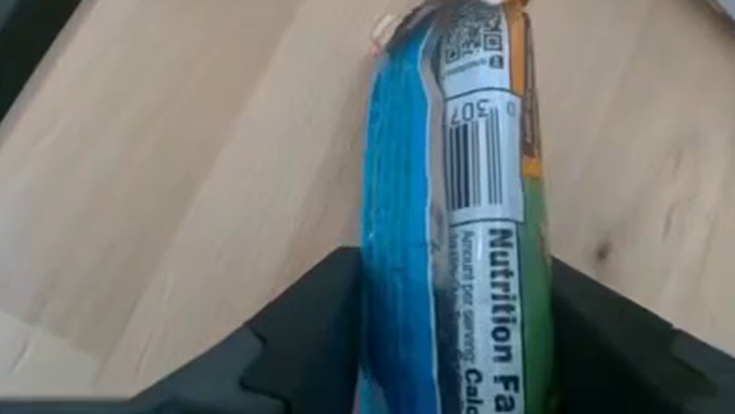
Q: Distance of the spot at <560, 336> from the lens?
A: That's 3 inches.
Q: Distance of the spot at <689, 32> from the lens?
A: That's 4 inches.
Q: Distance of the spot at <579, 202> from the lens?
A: That's 4 inches.
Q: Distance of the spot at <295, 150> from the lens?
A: That's 4 inches.
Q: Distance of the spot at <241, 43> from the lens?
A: That's 5 inches.
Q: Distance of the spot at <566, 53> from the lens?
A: That's 4 inches.
